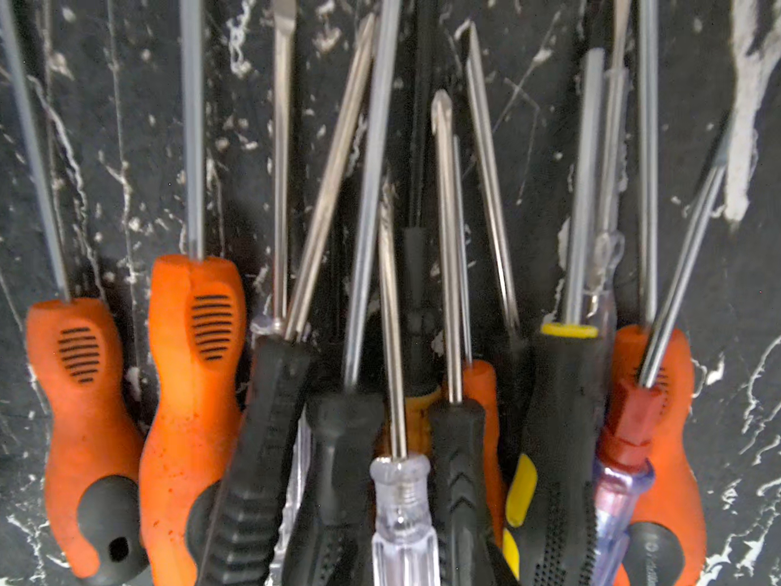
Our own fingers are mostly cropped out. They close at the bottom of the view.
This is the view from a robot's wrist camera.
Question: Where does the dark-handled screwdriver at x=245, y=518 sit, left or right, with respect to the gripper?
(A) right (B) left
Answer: B

